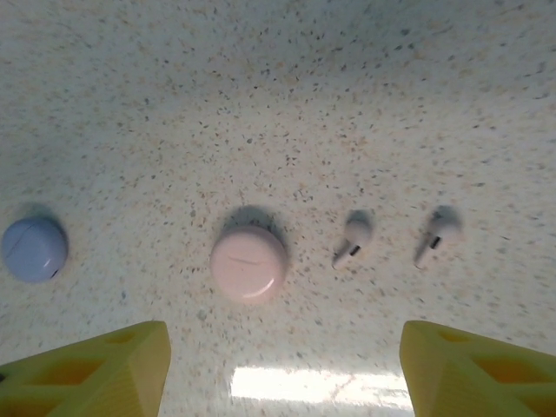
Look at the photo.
> Check the distance from my fingertips to the closed round pink charging case seen at (248, 263). In centimeters, please. Roughly is fine. Reply in plain English.
I'd put it at 11 cm.
> Check the distance from my fingertips to the lilac case seen at (33, 247). In centimeters, please. Roughly is fine. Reply in plain English.
I'd put it at 23 cm.
